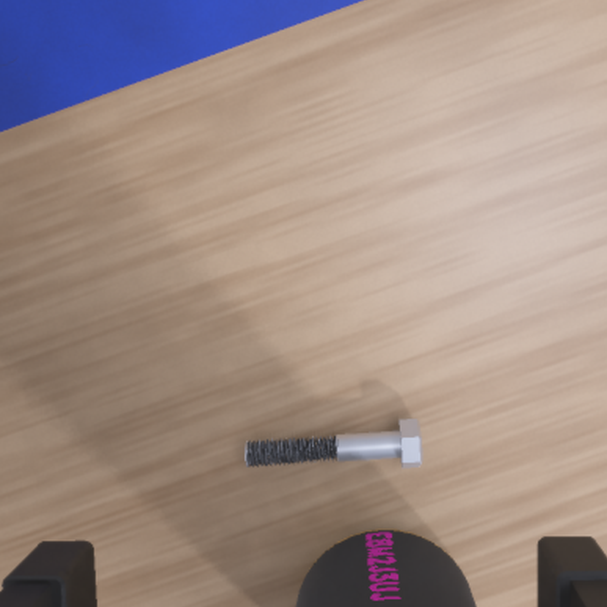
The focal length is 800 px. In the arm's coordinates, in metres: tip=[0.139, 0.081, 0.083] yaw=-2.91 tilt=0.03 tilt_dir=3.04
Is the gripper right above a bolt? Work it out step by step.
Bolt: at (342, 447)
Spot straight below the gripper: (324, 448)
Offset right in the picture ≈ 0.005 m
Offset up in the picture ≈ 0.001 m
Picture right, in the arm's axes = (cos(yaw), sin(yaw)) = (cos(-2.91), sin(-2.91)) = (-0.973, -0.230)
Picture up, in the arm's axes = (-sin(yaw), cos(yaw)) = (0.230, -0.973)
Move = offset right * picture right + offset up * picture up = 0.005 * (-0.973, -0.230) + 0.001 * (0.230, -0.973) = (-0.005, -0.002) m
Goal = tip + move = (0.139, 0.081) + (-0.005, -0.002) = (0.134, 0.079) m
Distance to move = sqrt((-0.005)^2 + (-0.002)^2) = 0.005 m
Lined up (within 0.02 m)? 0.005 < 0.02, so yes
